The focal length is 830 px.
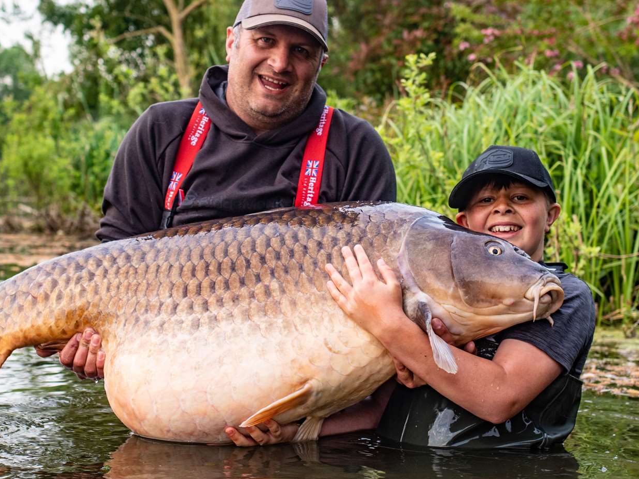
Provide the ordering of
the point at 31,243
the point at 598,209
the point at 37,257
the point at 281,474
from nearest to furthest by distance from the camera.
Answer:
the point at 281,474 < the point at 598,209 < the point at 37,257 < the point at 31,243

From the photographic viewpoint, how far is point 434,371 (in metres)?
2.56

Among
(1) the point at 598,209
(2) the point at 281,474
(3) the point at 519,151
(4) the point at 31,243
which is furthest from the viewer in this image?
(4) the point at 31,243

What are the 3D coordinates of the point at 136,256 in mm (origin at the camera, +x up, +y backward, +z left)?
(-57, -2747, 613)

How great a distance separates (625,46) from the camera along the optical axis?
11.0 metres

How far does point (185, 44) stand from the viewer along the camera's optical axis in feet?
65.2

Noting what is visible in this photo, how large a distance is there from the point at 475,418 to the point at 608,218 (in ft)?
9.35

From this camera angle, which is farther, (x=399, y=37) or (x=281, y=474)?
(x=399, y=37)

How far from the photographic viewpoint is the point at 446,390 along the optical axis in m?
2.61

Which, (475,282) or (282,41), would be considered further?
(282,41)

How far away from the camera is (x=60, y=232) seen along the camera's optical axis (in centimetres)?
1071

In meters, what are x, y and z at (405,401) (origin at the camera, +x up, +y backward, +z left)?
(-0.57, -2.92, -0.30)

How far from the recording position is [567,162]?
544 cm

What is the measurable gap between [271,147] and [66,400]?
134 cm

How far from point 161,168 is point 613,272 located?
320 centimetres

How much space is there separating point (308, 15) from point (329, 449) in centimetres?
167

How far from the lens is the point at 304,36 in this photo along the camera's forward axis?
3.32 metres

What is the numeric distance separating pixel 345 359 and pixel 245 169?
1.18 meters

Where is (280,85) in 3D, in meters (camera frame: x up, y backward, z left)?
(0.63, -3.37, 0.16)

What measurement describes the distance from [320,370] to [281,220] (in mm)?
511

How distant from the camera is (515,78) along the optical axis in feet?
21.0

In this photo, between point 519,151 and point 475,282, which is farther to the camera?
point 519,151

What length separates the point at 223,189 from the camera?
341 cm
